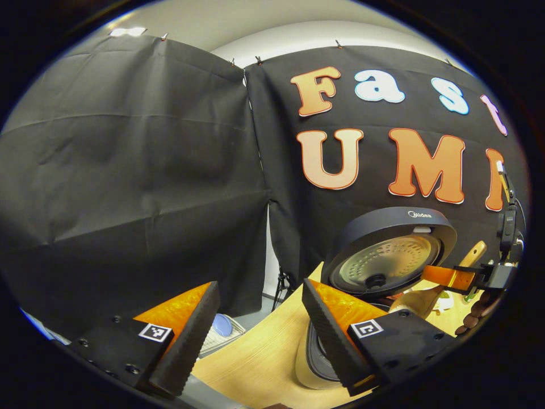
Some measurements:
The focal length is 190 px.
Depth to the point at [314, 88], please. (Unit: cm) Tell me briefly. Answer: The distance between the lens and the point at [314, 88] is 76.7 cm.
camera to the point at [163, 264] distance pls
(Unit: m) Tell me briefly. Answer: The estimated depth of the point at [163, 264] from the camera is 0.537 m.
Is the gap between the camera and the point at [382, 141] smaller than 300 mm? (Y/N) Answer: N
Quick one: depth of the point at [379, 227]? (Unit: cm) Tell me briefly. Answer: Relative to the camera, the point at [379, 227] sits at a depth of 19.6 cm.
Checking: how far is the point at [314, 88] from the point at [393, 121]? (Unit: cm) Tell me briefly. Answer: Measured point to point, the point at [314, 88] and the point at [393, 121] are 45.7 cm apart.
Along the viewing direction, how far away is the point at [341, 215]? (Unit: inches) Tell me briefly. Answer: The point at [341, 215] is at a depth of 33.6 in.
